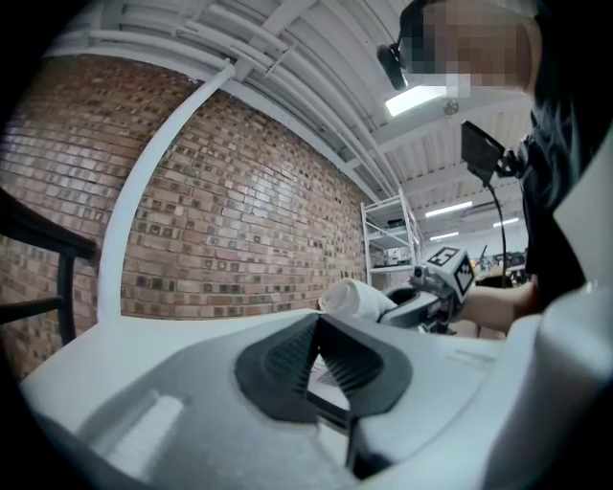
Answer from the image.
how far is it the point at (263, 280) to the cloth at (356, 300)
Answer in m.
0.759 m.
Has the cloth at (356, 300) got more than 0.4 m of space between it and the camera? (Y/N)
N.
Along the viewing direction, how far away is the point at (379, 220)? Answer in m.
2.253 m.
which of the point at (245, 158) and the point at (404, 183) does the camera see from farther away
The point at (404, 183).
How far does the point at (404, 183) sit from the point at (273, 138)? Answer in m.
3.059 m.
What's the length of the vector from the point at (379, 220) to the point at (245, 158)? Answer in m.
2.149 m.
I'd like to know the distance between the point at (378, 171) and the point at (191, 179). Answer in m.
2.443 m.
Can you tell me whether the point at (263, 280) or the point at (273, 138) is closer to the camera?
The point at (263, 280).
